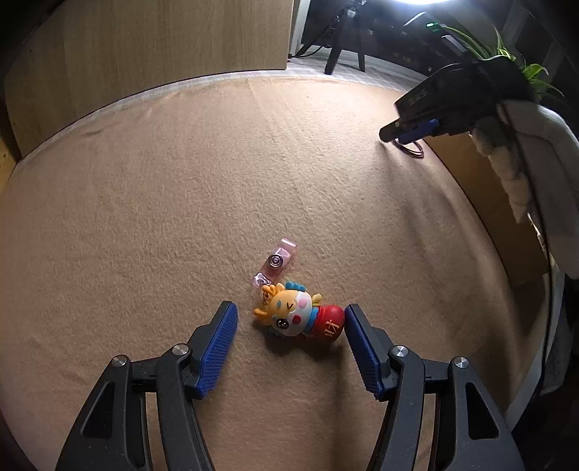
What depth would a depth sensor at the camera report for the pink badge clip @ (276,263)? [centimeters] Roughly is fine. ~13 centimeters.
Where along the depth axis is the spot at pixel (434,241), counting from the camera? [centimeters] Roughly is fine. ~17 centimeters.
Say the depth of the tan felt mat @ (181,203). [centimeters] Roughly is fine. ~15 centimeters.
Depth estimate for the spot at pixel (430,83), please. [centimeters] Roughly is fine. ~11 centimeters.
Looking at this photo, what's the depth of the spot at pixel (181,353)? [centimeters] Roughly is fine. ~7 centimeters.
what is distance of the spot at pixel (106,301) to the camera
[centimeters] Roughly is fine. ~11 centimeters.
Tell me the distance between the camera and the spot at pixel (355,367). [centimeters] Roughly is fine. ~12 centimeters.
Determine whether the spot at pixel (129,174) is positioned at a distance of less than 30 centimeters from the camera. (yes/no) Yes.
